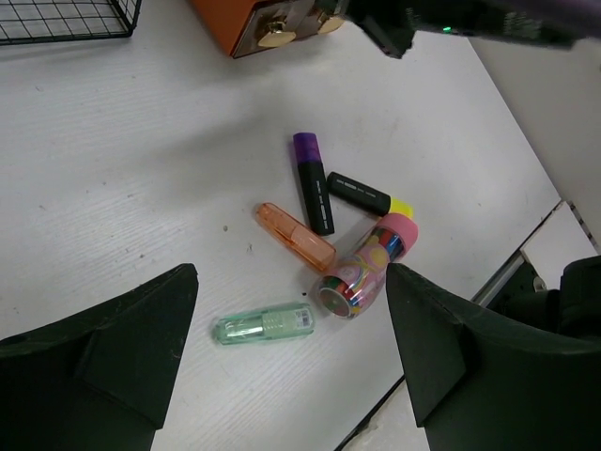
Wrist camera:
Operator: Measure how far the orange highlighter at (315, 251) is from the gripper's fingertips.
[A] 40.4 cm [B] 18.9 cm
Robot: [B]
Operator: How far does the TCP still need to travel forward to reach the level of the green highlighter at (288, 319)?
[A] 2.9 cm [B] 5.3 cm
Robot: [B]
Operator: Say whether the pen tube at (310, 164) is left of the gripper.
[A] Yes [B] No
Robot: [B]
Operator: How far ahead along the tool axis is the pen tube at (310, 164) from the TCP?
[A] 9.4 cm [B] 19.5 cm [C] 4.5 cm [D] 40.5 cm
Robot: [B]
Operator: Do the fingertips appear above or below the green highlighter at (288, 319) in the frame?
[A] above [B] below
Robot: [A]
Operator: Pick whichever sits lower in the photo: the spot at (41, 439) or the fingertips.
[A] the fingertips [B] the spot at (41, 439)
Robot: [B]
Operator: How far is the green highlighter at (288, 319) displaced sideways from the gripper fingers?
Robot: Left: 0.6 cm.
